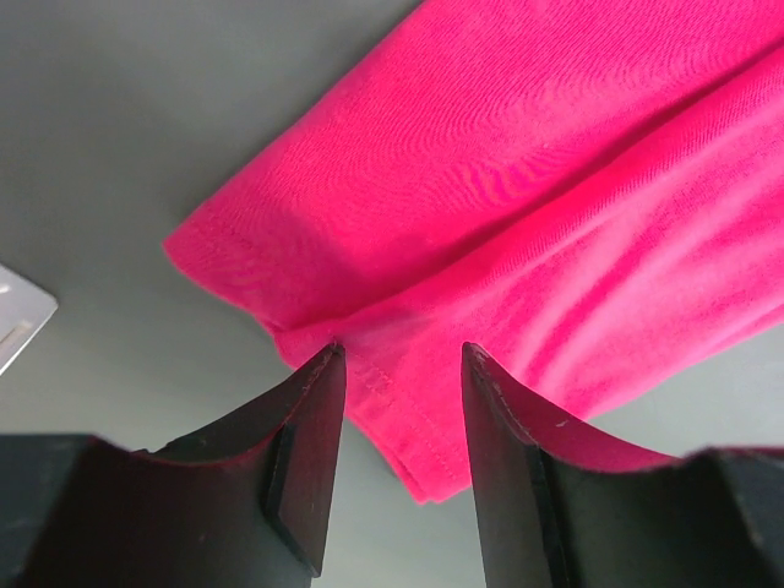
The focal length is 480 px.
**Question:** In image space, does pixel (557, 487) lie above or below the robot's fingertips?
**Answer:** Below

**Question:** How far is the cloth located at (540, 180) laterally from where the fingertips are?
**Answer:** Right by 4 centimetres

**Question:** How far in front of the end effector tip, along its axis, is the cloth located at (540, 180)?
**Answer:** About 3 centimetres

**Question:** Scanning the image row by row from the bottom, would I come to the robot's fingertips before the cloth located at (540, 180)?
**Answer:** Yes

